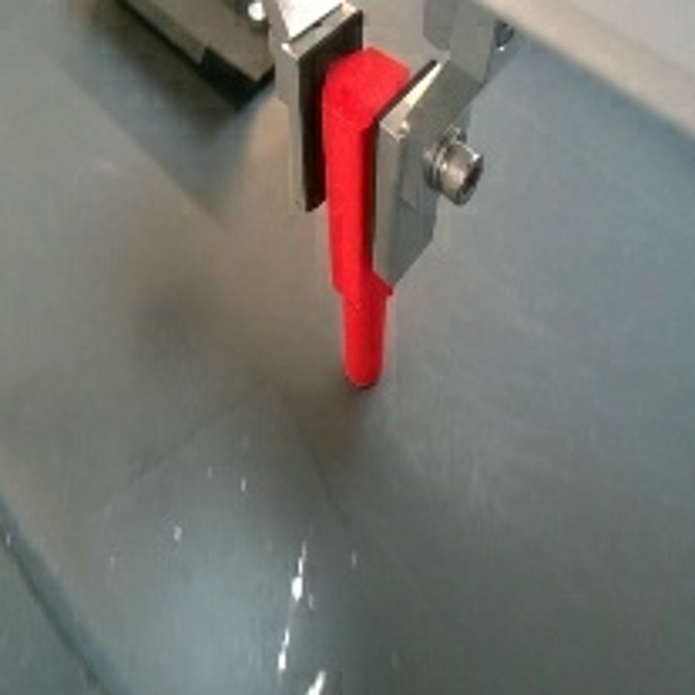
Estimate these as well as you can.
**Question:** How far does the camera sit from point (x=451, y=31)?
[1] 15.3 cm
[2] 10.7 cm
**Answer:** [2] 10.7 cm

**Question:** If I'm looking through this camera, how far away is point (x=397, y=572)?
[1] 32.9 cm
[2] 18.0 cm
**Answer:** [2] 18.0 cm

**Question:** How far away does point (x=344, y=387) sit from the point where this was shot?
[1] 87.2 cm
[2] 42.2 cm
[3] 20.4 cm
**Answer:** [3] 20.4 cm

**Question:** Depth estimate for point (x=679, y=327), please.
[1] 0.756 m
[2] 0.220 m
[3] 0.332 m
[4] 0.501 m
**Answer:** [2] 0.220 m

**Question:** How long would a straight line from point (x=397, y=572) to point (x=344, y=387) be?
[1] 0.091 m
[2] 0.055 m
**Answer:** [2] 0.055 m

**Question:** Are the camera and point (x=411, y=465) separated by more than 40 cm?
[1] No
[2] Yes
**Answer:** [1] No

